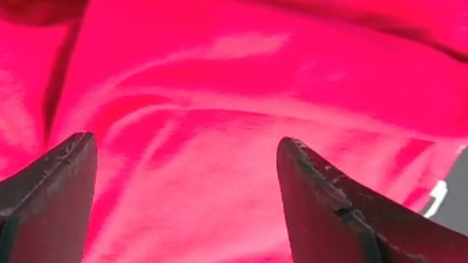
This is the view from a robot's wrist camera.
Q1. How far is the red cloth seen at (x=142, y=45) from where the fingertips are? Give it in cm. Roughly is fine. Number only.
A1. 5

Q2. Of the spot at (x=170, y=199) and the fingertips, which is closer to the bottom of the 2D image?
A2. the spot at (x=170, y=199)

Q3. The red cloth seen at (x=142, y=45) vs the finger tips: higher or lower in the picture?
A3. higher

